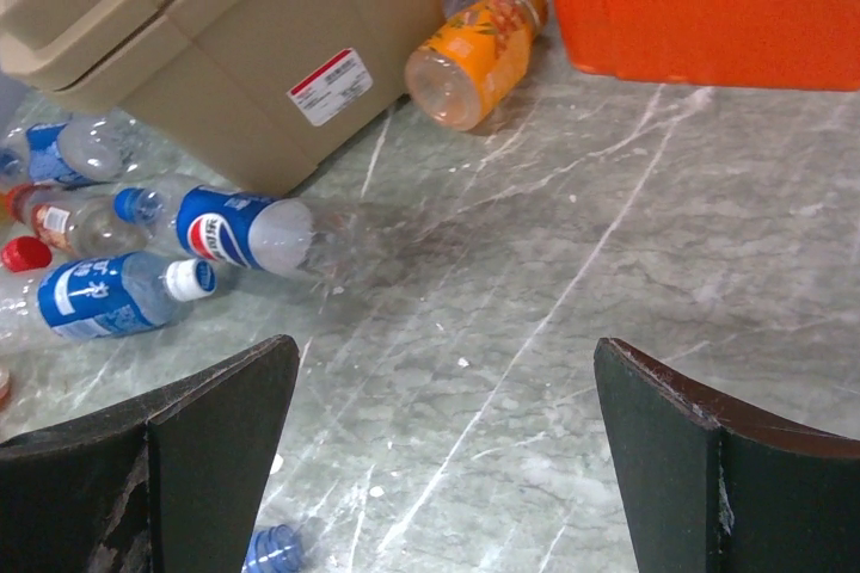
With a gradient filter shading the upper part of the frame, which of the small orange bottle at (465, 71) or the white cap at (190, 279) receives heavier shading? the small orange bottle
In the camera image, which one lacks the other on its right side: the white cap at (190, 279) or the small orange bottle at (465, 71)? the small orange bottle
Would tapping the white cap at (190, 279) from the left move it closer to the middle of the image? yes
